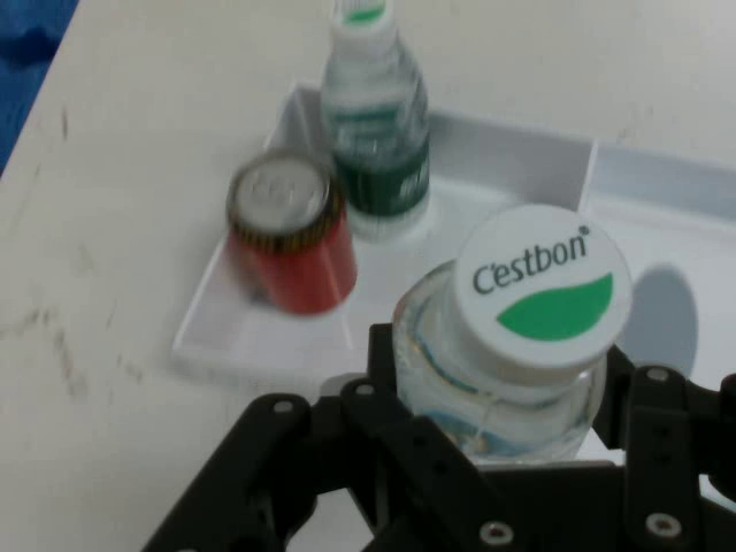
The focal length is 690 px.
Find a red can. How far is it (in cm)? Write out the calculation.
Position in the image: (288, 221)
Endpoints: (237, 243), (347, 221)
Apparent size = √((347 - 237)² + (243 - 221)²) = 112 px
Actual size ≈ 5.9 cm
Depth = focal length · actual size / apparent size = 690 · 5.9 / 112 = 36.3 cm
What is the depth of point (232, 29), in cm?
56.4
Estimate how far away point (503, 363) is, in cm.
12.6
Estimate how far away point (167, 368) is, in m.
0.440
